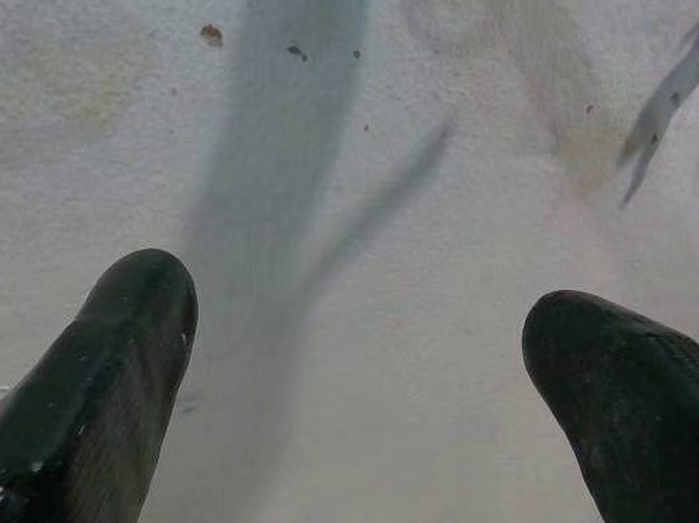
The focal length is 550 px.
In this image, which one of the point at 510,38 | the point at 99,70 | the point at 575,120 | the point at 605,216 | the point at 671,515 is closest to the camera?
the point at 671,515

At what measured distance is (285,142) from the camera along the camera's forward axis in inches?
9.31

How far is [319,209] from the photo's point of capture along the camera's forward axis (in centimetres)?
26.2

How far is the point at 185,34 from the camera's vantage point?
0.198 metres

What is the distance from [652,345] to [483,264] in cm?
25.7

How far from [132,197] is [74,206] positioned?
22 millimetres

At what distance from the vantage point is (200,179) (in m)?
0.228

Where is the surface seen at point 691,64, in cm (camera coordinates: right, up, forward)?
(19.3, 11.2, 32.0)

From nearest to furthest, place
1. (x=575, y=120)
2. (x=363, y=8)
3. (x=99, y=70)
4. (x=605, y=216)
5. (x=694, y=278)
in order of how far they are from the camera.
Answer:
(x=99, y=70)
(x=363, y=8)
(x=575, y=120)
(x=605, y=216)
(x=694, y=278)

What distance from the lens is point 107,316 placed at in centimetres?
7.5

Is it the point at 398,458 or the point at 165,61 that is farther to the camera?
the point at 398,458

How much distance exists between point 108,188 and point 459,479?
36.4 cm

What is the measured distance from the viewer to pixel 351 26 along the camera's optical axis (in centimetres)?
22.3

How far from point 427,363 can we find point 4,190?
254mm

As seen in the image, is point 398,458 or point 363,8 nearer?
point 363,8

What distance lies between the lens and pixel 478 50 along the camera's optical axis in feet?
0.833

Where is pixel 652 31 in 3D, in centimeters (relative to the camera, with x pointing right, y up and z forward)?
(15.7, 12.0, 29.4)

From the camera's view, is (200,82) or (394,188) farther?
(394,188)

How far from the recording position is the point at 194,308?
10.0 cm

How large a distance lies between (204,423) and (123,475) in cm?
24.5

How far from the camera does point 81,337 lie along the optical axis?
70 mm

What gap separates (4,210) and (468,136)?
0.680 feet

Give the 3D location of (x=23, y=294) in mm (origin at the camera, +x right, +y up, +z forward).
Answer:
(-133, -14, 219)
